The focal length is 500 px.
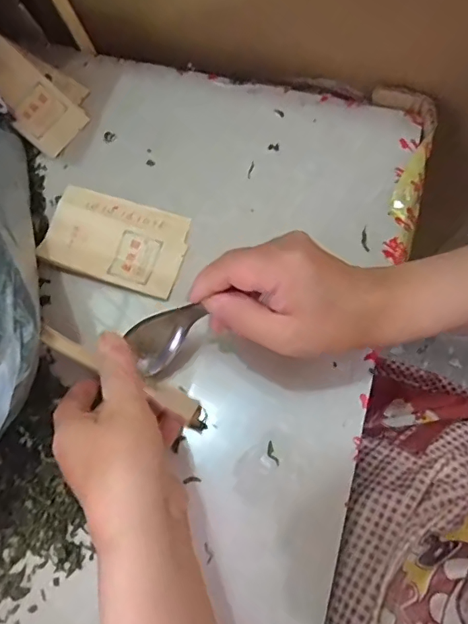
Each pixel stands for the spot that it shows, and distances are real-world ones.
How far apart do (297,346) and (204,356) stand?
0.328 ft

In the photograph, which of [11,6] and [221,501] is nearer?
[221,501]

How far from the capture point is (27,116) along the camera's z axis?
43.0 cm

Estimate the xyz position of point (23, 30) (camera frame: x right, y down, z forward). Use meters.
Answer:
(-0.203, -0.271, 0.468)

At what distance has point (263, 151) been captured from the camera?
43.5 cm

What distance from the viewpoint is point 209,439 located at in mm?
358

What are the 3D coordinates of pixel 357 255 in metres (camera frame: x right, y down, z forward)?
(0.098, -0.045, 0.404)

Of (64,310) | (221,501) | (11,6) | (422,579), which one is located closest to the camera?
(422,579)

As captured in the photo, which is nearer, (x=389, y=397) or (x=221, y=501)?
(x=221, y=501)

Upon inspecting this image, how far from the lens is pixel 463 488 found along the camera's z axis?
350mm

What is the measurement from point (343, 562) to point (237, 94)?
0.390 metres

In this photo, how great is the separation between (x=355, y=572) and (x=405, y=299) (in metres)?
0.182

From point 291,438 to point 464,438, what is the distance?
0.484ft

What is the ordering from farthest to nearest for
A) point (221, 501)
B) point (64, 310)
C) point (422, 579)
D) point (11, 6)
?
point (11, 6), point (64, 310), point (221, 501), point (422, 579)

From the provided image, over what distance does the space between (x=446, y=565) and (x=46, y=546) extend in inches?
9.78

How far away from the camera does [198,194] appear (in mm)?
420

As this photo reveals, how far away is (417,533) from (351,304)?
0.495ft

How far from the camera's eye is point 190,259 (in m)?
0.401

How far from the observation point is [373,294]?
29.6 cm

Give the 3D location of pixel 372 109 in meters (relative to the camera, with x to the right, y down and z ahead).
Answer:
(0.124, -0.182, 0.450)

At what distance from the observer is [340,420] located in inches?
14.33

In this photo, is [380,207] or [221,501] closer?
[221,501]

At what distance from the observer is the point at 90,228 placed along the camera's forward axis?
39.9cm
